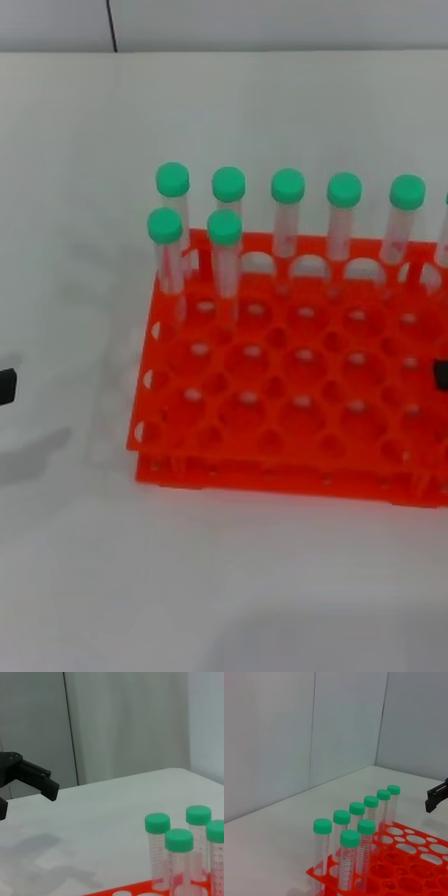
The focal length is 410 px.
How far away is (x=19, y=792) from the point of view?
6.996ft

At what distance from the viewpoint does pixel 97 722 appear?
65.25 inches

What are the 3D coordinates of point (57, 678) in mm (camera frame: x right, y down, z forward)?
(-265, -517, 1983)

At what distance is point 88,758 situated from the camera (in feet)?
6.207

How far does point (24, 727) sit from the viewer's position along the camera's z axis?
2026 mm

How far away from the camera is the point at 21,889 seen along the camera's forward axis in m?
0.504

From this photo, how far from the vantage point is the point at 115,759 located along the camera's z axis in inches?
61.14

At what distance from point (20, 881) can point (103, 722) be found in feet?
3.734

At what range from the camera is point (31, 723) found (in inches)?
79.82

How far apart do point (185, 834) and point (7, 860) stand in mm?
331

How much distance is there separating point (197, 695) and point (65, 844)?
1.405ft

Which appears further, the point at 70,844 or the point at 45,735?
the point at 45,735

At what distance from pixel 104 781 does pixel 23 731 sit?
1252mm

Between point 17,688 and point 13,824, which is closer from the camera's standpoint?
point 13,824

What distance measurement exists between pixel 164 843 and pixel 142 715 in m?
0.952

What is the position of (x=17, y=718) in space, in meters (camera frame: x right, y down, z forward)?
(-0.469, -0.326, 2.005)

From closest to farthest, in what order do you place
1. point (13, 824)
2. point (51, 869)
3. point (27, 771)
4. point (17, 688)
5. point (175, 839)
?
1. point (175, 839)
2. point (27, 771)
3. point (51, 869)
4. point (13, 824)
5. point (17, 688)

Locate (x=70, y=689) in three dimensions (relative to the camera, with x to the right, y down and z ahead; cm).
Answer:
(-19.7, -45.1, 194.2)

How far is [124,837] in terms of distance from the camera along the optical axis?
2.038ft

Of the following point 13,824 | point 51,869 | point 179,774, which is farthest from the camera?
point 179,774

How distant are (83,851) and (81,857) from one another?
0.059ft

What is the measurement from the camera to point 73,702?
1935 millimetres

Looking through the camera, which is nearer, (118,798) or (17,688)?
(118,798)
